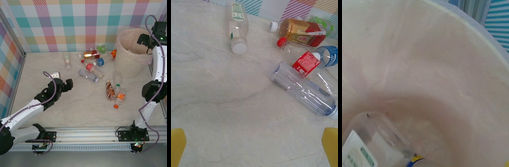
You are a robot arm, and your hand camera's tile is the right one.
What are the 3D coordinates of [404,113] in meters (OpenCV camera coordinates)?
(-0.040, 0.057, 0.370)

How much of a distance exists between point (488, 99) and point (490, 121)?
0.064 feet

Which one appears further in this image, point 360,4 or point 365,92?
point 365,92

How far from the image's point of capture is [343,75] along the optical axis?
0.244 metres

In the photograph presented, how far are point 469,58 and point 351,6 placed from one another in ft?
0.349

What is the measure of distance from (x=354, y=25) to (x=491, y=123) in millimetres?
148

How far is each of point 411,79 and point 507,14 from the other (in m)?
0.196

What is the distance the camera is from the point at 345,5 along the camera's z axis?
0.539 feet

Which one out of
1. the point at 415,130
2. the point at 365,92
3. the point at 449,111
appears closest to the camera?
the point at 449,111

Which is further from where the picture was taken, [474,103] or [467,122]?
[467,122]

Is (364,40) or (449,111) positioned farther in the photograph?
(449,111)

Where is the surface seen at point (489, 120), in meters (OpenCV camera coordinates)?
(0.050, 0.030, 0.159)

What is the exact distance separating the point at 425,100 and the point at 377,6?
15.8cm

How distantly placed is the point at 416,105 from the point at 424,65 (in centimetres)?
13.0

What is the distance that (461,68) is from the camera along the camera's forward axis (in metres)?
0.168

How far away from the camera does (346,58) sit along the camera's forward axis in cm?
22.2

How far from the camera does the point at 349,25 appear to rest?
183 millimetres

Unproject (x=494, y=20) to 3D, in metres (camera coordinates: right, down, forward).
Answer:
(0.120, -0.111, 0.369)

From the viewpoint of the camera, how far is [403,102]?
0.326m

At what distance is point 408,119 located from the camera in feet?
1.269

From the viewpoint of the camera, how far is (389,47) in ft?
0.683

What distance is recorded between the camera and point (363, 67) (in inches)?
9.59

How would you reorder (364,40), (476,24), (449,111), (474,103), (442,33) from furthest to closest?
(449,111)
(364,40)
(474,103)
(442,33)
(476,24)
